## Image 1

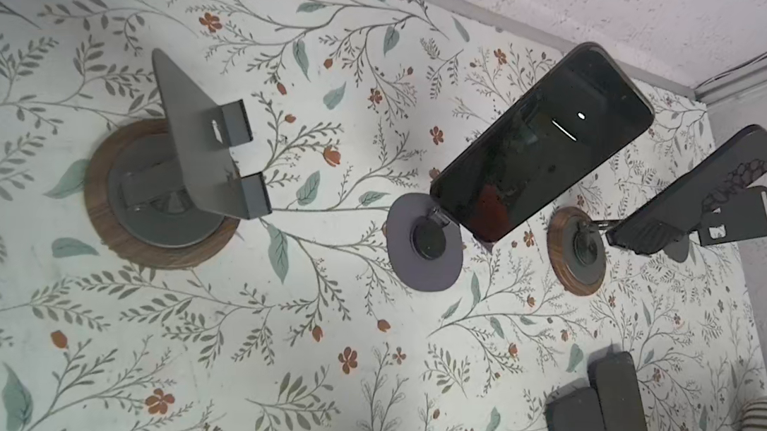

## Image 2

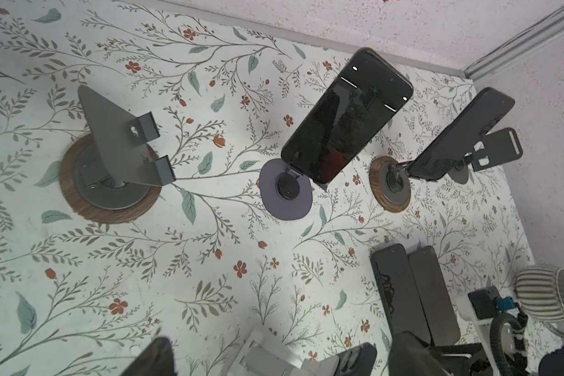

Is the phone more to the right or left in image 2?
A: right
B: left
A
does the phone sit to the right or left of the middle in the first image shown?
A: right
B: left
A
